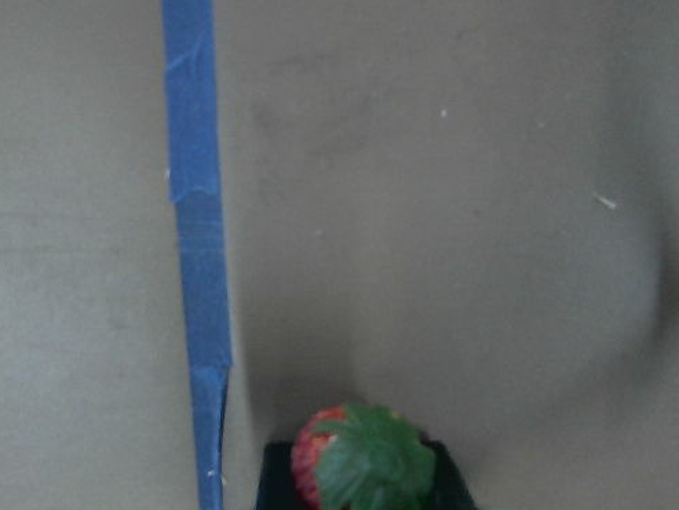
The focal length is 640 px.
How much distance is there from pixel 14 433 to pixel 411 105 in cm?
11.5

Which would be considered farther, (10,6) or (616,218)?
(616,218)

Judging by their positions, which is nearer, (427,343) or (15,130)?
(15,130)

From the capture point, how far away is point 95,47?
0.125 m

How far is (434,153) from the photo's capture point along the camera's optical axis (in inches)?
5.40

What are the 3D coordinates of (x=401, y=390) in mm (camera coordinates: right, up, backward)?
(14, -32, -150)

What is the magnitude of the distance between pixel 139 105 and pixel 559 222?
93 mm

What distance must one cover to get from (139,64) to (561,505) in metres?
0.143

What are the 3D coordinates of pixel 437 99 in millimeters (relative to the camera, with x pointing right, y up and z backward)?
(20, 32, -134)

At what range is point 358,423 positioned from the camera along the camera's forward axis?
0.139m

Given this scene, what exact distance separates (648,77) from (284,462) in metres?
0.115

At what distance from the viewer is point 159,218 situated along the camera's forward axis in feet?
0.441

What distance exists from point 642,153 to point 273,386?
0.096m

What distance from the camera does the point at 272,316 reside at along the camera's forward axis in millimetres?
142

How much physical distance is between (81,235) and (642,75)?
0.404 ft

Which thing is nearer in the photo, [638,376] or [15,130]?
[15,130]

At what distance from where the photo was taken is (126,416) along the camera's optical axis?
0.144 metres

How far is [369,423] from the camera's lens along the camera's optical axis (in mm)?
140

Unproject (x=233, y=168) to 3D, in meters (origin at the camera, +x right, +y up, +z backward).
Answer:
(-0.022, 0.018, -0.133)

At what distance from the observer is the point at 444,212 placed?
0.140 meters

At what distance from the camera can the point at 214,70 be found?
0.420ft
